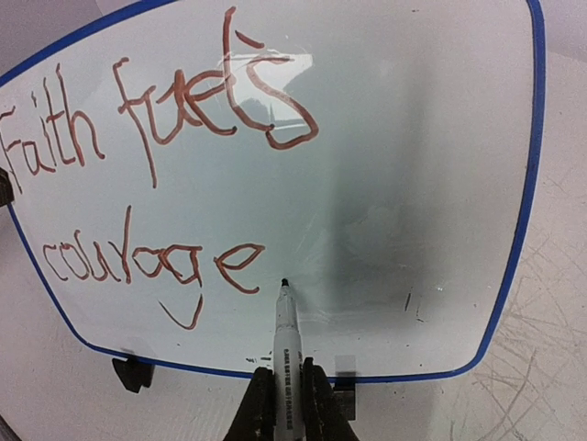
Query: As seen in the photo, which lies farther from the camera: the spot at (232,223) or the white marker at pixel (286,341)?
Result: the spot at (232,223)
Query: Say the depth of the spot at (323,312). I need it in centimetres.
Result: 14.9 cm
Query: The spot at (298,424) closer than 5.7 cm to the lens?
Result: nope
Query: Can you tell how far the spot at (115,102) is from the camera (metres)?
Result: 0.115 m
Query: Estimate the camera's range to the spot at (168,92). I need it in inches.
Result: 4.3 in
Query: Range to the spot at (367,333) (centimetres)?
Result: 15.2 cm
